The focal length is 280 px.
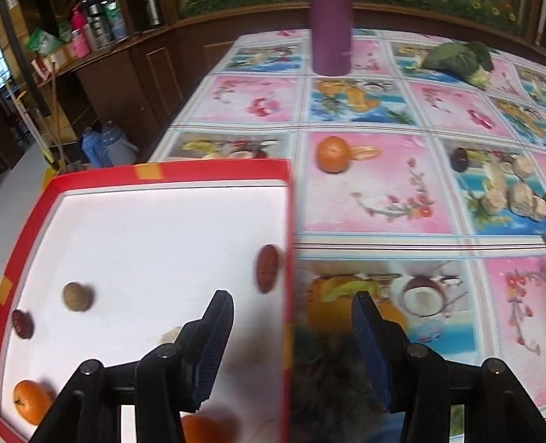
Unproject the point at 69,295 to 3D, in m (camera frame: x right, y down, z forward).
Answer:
(-0.149, 0.052, 0.157)

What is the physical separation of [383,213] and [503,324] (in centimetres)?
12.9

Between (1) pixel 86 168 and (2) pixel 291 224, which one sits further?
(1) pixel 86 168

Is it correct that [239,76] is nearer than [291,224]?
No

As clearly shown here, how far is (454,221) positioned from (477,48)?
360 mm

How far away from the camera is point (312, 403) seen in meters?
0.13

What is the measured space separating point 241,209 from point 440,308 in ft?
0.53

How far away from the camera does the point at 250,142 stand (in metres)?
0.28

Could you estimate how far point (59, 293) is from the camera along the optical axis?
179 millimetres

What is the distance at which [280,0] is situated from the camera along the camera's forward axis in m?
0.95

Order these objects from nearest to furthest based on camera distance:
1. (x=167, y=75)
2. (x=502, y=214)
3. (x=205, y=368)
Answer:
(x=205, y=368), (x=502, y=214), (x=167, y=75)

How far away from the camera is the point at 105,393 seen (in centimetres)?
6.0

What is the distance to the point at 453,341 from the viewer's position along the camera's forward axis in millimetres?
138

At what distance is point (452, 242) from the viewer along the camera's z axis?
18.2 cm

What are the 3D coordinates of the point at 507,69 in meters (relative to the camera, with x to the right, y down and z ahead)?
(0.465, -0.313, 0.348)

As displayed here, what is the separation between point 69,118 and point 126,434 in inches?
80.78

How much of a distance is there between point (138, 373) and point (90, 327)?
14.0 cm

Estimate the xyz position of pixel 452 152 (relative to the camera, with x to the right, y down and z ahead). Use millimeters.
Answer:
(184, -73, 240)

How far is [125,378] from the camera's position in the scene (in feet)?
0.23

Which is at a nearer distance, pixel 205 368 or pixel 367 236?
pixel 205 368

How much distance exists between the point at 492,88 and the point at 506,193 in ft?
0.96

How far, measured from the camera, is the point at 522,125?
0.864ft

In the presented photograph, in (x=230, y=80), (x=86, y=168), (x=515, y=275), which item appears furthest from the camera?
(x=86, y=168)
